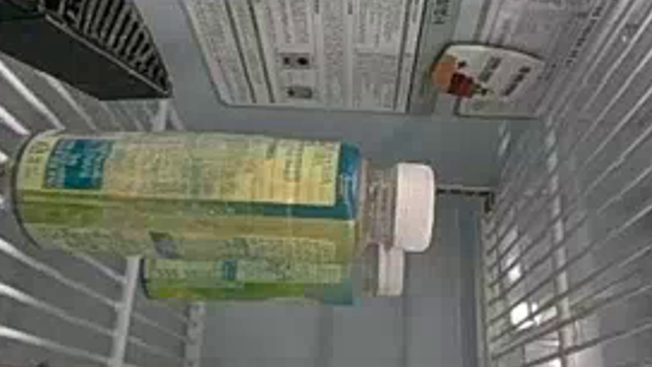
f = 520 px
the bottle near x=154, y=195 how wide
Measure in meters. Digits only. -> 0.055
length the bottle near x=154, y=195 please
Measure in meters. Digits only. -> 0.175
From the camera, how far is the bottle near x=154, y=195? Measure in meters. Digits only. -> 0.215
